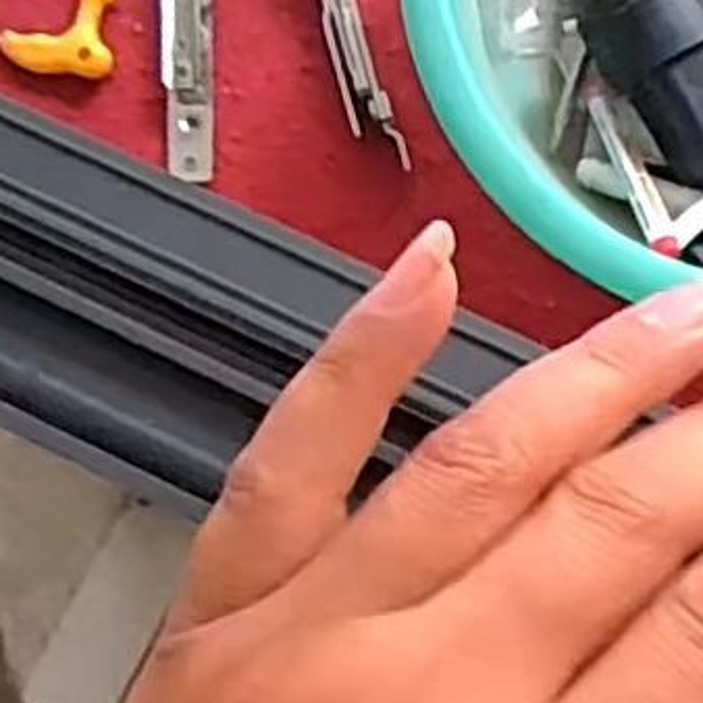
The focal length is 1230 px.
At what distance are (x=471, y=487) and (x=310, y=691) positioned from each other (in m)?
0.039

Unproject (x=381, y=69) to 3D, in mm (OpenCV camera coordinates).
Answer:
(15, -133, 593)

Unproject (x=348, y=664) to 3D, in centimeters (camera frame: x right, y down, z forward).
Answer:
(0.0, 4.7, 18.2)

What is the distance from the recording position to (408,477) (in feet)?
0.643

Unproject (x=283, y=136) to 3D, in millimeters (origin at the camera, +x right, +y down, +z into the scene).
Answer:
(-32, -103, 609)

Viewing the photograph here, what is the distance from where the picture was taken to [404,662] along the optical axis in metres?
0.180

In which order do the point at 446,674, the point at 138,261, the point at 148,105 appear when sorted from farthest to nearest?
the point at 148,105 > the point at 138,261 > the point at 446,674

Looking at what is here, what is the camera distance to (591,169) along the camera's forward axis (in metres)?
0.563

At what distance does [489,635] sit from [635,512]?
0.099 feet

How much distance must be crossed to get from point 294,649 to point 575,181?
1.322 ft

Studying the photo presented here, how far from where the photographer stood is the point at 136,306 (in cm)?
25.1

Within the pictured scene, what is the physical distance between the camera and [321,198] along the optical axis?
59.5 centimetres

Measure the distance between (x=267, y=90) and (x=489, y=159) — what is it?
0.168 m

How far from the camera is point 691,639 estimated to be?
0.176 meters

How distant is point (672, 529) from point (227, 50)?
0.475 metres

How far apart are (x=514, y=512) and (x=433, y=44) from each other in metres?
0.337

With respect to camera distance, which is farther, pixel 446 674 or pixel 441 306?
pixel 441 306

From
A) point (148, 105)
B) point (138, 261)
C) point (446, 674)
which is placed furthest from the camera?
point (148, 105)

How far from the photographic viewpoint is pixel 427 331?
0.202 metres

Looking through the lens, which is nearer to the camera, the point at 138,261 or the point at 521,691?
the point at 521,691

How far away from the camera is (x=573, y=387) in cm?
20.4

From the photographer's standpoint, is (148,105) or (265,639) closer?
(265,639)

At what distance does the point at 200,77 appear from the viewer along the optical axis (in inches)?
24.20
